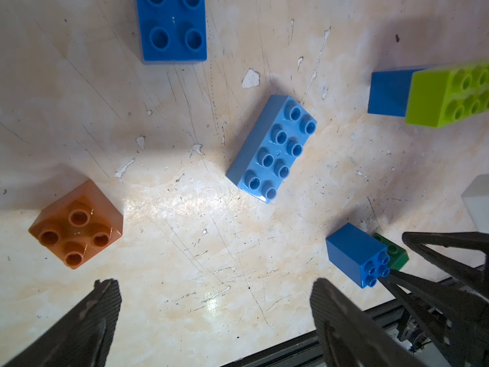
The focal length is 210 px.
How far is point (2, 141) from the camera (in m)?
0.10
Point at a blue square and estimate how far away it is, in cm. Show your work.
Pixel: (170, 7)
Endpoints: (139, 25), (205, 23)
Size in pixels = sqrt((205 - 139)^2 + (25 - 23)^2) = 66 px
Physical size: about 3.1 cm
Distance = focal length * physical size / size in pixels = 210 * 3.1 / 66 = 9.9 cm
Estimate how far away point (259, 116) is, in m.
0.15
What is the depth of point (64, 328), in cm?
6.6
